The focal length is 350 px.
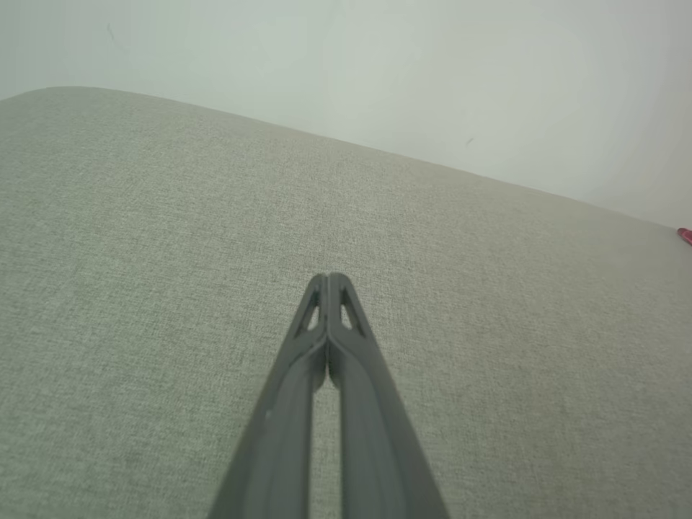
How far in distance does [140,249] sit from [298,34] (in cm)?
46.1

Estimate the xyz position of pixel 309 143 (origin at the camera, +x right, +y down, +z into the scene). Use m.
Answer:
(-0.040, -0.125, 0.377)

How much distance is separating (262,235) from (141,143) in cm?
15.8

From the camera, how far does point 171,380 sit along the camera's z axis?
151 mm

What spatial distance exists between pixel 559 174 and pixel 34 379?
0.77 m

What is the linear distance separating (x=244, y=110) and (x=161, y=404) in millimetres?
536

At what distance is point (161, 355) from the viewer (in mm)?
157

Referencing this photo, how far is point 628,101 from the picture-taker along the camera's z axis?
0.58 m

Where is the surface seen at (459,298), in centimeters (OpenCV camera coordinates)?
(7.6, 2.7, 23.7)

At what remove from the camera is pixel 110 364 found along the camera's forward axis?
0.15 m

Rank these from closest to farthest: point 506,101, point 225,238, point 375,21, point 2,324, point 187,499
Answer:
1. point 187,499
2. point 2,324
3. point 225,238
4. point 375,21
5. point 506,101

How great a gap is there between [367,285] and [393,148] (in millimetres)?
453

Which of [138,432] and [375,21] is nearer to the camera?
[138,432]

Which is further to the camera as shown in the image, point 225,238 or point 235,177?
point 235,177

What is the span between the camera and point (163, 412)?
14.1 centimetres

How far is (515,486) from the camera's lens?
160mm

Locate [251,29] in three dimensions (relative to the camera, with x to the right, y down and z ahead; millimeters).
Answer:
(-139, -340, 510)

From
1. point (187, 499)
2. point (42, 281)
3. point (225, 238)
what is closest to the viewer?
point (187, 499)

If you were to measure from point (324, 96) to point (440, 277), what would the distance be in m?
0.43

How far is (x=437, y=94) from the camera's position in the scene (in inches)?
22.55

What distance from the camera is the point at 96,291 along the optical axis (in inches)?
6.70

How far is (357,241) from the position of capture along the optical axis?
9.96 inches

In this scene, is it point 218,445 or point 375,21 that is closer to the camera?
point 218,445
